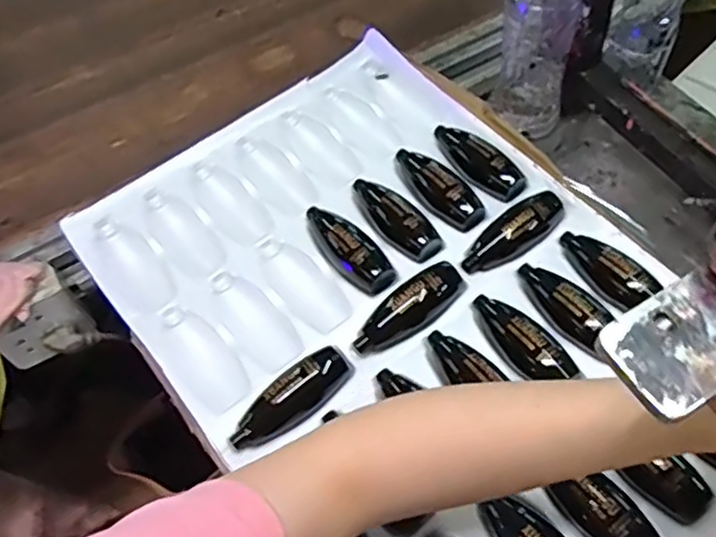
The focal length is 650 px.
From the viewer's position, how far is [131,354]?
1.553 metres

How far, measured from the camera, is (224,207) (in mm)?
625

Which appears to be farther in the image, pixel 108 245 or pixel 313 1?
pixel 313 1

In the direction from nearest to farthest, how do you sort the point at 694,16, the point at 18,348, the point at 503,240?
the point at 503,240, the point at 18,348, the point at 694,16

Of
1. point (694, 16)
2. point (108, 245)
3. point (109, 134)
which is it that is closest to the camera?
point (108, 245)

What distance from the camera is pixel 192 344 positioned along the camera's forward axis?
1.823 ft

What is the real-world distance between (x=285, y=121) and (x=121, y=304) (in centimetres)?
24.0

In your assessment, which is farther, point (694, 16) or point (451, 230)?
point (694, 16)

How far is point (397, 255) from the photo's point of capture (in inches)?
22.11

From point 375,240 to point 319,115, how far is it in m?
0.167

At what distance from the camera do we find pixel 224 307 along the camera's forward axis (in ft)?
1.886

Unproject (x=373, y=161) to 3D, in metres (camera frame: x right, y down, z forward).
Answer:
(0.016, -0.101, 0.625)

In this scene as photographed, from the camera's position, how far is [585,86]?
632mm

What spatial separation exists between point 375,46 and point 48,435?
106.9cm

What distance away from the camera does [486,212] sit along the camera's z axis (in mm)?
573

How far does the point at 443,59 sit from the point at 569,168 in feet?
0.802

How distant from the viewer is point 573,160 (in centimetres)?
64.4

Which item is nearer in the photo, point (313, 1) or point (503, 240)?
point (503, 240)

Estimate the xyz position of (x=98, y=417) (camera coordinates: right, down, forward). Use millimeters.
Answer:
(-582, 339, 1508)

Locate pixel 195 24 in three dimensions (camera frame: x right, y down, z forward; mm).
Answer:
(-210, -318, 896)

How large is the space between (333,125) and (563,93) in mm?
230

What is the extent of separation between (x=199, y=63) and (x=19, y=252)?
1.042 feet

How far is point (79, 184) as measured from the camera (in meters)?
0.762
